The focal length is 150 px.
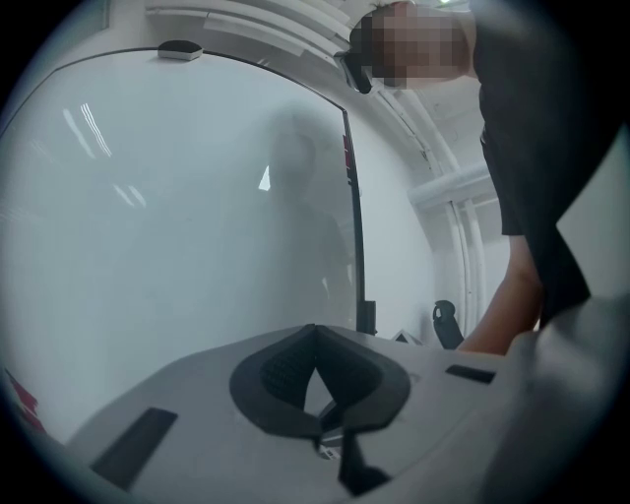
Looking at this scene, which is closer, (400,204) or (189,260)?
(189,260)

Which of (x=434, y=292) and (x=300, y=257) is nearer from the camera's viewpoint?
(x=300, y=257)

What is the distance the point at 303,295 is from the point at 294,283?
23 mm

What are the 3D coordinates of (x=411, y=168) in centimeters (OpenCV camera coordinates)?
(131.1, -112.6, 165.1)

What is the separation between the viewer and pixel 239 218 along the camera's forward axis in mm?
175

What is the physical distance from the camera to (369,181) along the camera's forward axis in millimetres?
969

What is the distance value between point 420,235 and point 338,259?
1524 mm

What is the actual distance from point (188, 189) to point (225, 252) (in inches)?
3.74

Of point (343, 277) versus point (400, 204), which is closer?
point (343, 277)

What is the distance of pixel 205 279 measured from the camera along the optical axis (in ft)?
0.470

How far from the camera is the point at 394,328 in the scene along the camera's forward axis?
0.853m

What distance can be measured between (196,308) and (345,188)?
31.5 centimetres

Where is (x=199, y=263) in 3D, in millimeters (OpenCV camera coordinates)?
(-130, 13, 142)

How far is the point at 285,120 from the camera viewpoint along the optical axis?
0.793 feet

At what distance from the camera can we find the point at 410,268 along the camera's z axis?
3.572 ft

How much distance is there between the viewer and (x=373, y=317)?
0.248 metres

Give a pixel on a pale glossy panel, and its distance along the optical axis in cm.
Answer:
(177,227), 13.3 cm

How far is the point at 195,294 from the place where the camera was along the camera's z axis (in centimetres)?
13.5
